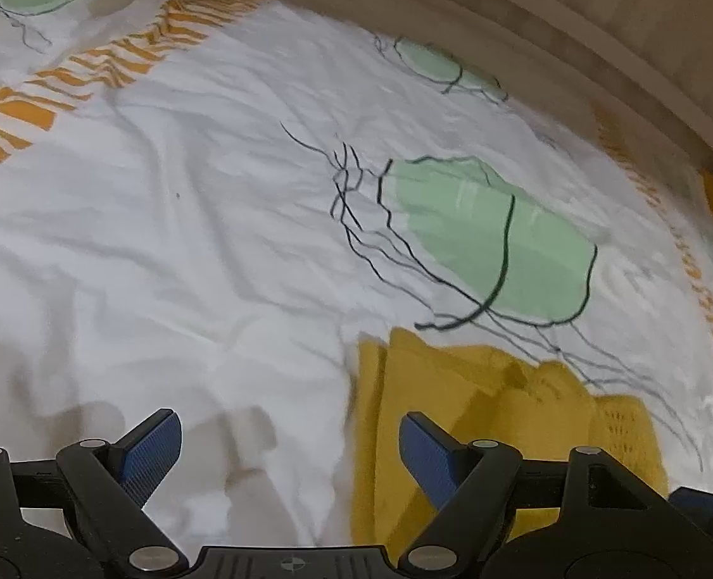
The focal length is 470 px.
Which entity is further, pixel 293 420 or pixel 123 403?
pixel 293 420

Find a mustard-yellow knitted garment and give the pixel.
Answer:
(473, 388)

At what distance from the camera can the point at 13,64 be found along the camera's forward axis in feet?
1.107

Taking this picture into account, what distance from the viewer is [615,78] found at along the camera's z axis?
1.051 meters

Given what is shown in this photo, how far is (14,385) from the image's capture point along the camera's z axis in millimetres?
163

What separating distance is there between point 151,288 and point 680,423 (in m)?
0.440

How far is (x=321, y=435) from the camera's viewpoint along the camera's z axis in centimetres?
21.7

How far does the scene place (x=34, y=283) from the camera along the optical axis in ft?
0.667

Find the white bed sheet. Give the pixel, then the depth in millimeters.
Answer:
(171, 243), 258 millimeters

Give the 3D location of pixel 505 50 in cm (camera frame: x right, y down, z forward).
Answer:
(36.7, -56.2, 97.5)

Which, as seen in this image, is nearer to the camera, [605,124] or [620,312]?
[620,312]

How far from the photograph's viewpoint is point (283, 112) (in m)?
0.445

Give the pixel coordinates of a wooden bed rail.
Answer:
(551, 16)

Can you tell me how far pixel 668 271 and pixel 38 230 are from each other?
714 millimetres

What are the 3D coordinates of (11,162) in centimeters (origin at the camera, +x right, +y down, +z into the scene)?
(-23.1, -9.2, 25.1)

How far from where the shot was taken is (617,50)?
97.8 centimetres

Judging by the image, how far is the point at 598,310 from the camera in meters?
0.419

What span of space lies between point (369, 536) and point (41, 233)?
238 mm

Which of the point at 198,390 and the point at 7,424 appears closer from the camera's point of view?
the point at 7,424

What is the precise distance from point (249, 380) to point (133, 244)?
0.350 ft
